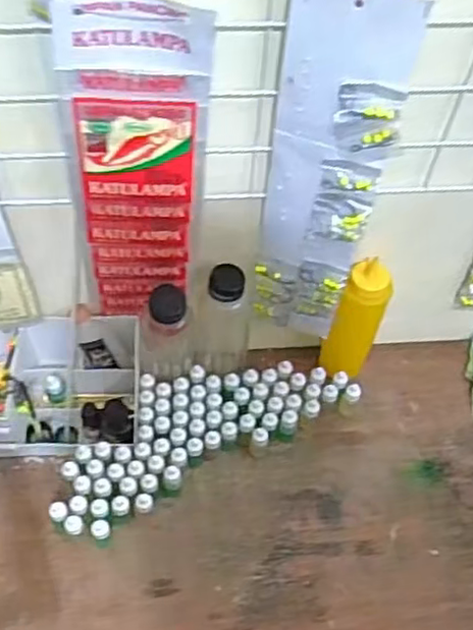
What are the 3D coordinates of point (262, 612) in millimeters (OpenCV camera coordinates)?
(29, 328, 697)

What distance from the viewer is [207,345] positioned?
2.589 ft

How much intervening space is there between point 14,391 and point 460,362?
0.580 m

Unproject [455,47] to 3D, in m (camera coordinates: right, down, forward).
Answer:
(0.177, -0.217, 0.563)

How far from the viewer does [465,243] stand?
0.779 meters

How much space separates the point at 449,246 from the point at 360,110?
303 millimetres

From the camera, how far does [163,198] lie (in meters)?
0.611

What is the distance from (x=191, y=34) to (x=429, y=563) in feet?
1.973

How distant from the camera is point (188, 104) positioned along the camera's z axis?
0.546 metres

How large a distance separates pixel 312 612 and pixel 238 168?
1.768 feet

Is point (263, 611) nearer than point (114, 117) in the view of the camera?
No

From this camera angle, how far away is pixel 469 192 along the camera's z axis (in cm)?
70.8

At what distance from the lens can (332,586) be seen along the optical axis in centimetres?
71.4

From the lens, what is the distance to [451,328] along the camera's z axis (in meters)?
0.893

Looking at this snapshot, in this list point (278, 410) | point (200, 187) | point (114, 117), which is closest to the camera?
point (114, 117)

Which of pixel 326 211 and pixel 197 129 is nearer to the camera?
pixel 197 129

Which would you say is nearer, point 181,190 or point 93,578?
point 181,190

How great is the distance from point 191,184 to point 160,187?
0.028m

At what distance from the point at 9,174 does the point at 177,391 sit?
32.6 centimetres

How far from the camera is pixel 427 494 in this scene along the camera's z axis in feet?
2.606

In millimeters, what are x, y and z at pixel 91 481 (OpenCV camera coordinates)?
(-166, 190, 727)

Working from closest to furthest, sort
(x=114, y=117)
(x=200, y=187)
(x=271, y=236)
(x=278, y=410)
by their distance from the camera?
(x=114, y=117) → (x=200, y=187) → (x=271, y=236) → (x=278, y=410)

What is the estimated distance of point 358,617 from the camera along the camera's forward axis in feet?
2.302
